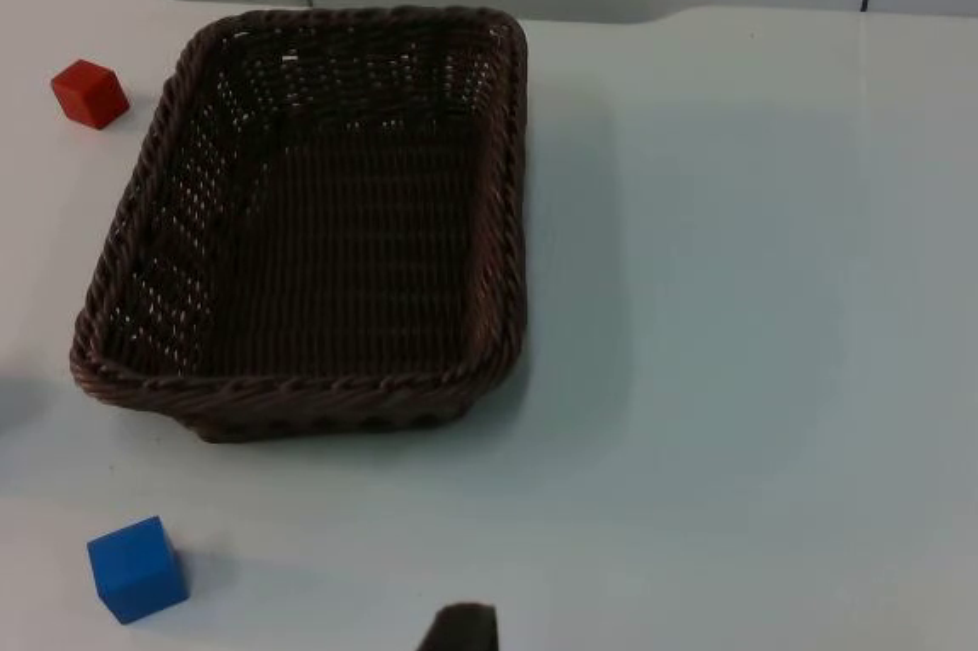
> The red cube near (90, 92) is how far from the camera?
25 inches.
> Check whether the red cube near (90, 92) measures more than 2 inches from side to side.
No.
